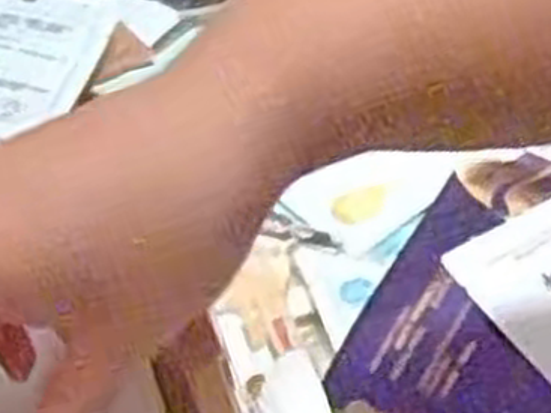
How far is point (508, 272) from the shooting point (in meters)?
0.46

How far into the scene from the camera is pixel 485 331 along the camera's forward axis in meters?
0.45

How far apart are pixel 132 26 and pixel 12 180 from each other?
0.31 m

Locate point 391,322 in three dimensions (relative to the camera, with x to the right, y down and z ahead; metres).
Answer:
(0.046, 0.046, 0.450)

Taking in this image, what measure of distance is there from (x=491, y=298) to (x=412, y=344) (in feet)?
0.13

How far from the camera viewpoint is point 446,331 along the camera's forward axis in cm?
44.6

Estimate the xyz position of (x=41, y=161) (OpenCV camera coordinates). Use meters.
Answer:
(-0.056, -0.011, 0.283)

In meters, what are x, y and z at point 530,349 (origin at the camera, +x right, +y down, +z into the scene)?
(0.100, 0.056, 0.441)

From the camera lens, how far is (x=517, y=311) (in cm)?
45.2

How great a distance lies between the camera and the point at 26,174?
28.3 cm

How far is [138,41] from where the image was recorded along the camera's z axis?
0.58 meters

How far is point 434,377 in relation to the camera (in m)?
0.43

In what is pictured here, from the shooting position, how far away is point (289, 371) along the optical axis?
1.006 ft

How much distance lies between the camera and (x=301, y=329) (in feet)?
1.54
